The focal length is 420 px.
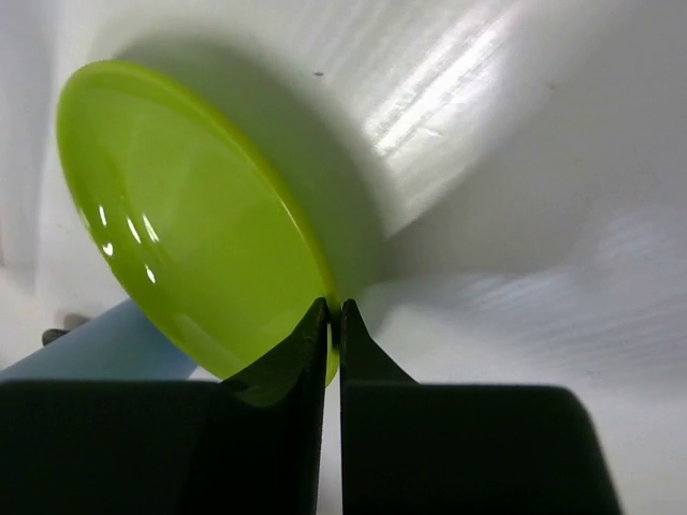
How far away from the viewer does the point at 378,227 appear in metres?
0.138

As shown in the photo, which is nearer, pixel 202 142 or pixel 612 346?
pixel 612 346

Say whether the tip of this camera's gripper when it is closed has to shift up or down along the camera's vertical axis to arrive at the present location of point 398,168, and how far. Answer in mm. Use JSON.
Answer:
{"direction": "up", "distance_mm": 44}

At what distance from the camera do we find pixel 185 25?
0.132m

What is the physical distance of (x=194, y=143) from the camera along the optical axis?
0.153 m

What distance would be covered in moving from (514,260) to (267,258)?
9.2 cm

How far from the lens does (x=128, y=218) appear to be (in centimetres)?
20.7

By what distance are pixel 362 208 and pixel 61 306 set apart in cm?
31.9

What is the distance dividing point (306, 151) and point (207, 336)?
134 millimetres

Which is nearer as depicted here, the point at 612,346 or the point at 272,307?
the point at 612,346

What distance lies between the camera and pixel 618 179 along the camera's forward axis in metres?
0.096

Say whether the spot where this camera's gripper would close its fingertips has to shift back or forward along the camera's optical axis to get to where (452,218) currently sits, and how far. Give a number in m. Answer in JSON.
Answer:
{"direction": "back", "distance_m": 0.026}

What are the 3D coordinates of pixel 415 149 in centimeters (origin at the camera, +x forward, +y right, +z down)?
(11.7, 1.8, -2.9)

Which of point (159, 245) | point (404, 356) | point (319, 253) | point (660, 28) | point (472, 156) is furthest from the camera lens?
point (159, 245)

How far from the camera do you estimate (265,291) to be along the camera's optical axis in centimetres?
18.0

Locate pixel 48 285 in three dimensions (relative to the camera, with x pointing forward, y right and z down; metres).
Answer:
(0.327, -0.239, 0.025)

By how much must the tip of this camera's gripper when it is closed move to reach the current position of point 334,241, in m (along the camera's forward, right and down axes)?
(0.002, -0.001, -0.024)

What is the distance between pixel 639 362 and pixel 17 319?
20.78 inches

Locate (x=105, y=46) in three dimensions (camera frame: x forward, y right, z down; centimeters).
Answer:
(15.4, -9.1, -7.7)

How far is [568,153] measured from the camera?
9.9 cm

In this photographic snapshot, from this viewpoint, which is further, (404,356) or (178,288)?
(178,288)

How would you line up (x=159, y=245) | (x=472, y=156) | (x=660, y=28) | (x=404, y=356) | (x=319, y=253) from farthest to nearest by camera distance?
(x=159, y=245) → (x=404, y=356) → (x=319, y=253) → (x=472, y=156) → (x=660, y=28)

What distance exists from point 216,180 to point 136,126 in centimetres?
4.1

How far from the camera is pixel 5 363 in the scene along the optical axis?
594 millimetres

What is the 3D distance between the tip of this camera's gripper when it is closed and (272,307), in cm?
4.6

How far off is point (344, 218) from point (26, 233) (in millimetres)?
268

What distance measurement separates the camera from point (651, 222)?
0.098 m
